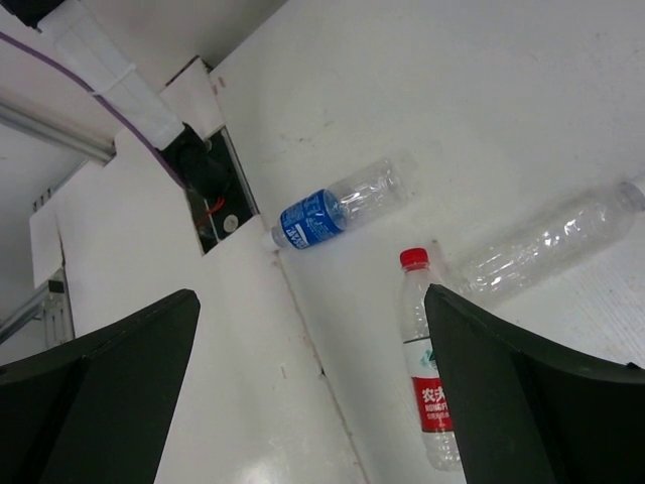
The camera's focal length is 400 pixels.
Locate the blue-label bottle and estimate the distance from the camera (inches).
(x=328, y=212), 20 inches
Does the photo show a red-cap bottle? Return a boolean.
true
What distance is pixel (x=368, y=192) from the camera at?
~21 inches
